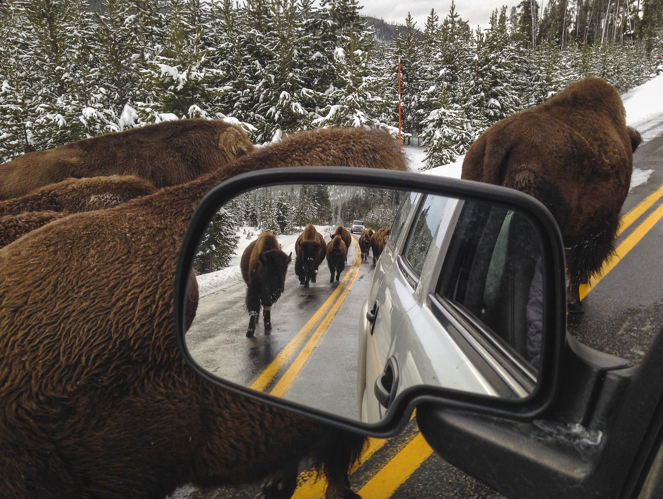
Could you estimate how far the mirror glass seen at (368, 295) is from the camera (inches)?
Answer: Around 11.5 inches.
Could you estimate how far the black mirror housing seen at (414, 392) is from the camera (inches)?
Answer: Around 9.8 inches.
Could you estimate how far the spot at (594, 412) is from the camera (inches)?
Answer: Around 8.2 inches.
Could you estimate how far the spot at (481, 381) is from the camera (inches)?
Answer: Around 9.8 inches.
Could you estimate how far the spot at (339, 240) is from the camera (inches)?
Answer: Around 11.3 inches.
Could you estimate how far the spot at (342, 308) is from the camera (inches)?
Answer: Around 11.4 inches.
